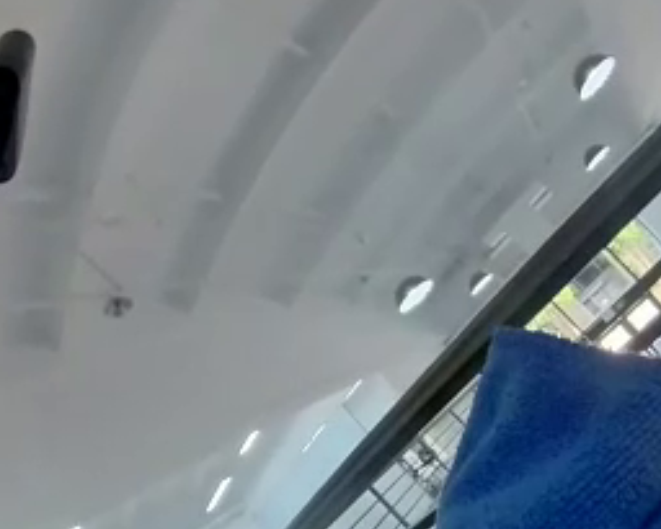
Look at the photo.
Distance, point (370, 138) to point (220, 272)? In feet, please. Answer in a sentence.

The actual distance between point (370, 138) and point (220, 272) is close to 6.8 ft.

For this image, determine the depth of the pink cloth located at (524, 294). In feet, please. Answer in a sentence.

I can't find the pink cloth in this picture.

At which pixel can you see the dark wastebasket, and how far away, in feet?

This image doesn't seem to have a dark wastebasket in it.

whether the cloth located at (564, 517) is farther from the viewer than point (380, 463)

No

